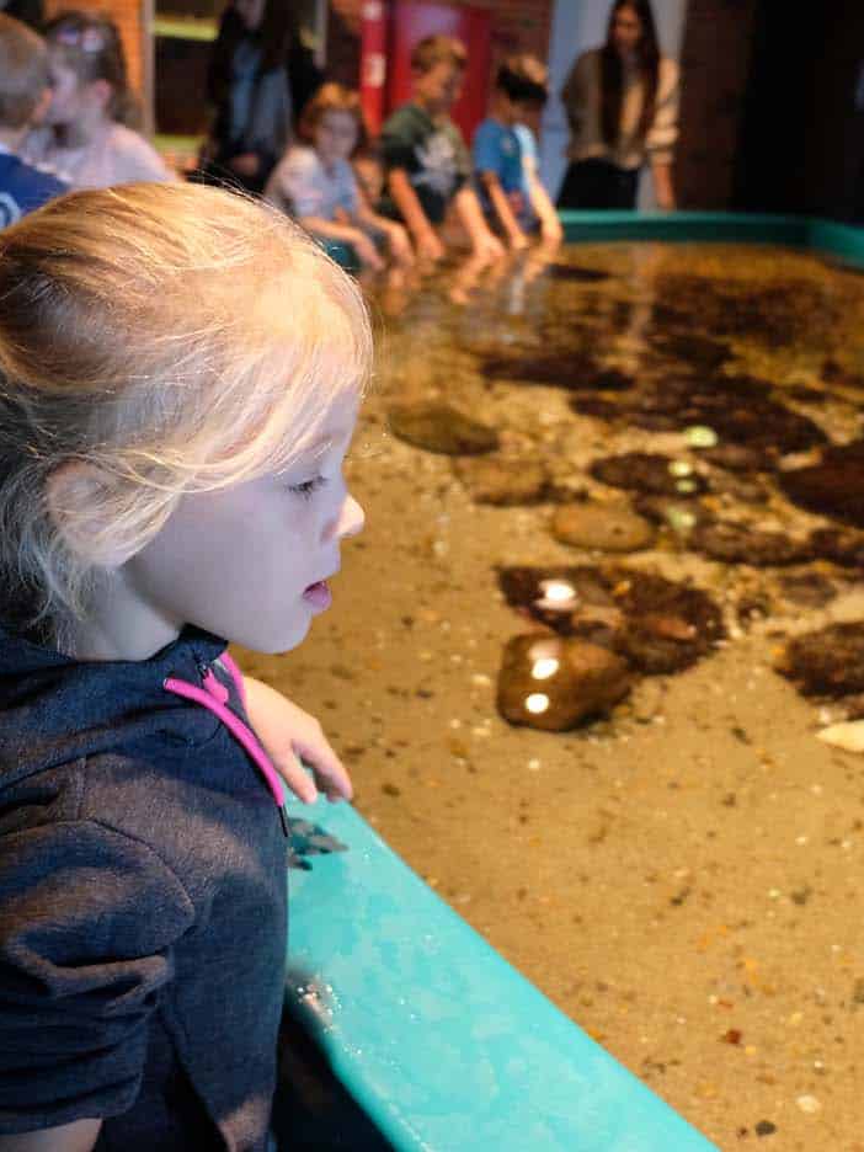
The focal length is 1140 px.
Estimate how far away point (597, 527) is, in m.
2.971
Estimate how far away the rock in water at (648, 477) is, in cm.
332.4
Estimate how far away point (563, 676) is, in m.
2.246
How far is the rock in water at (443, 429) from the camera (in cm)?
351.2
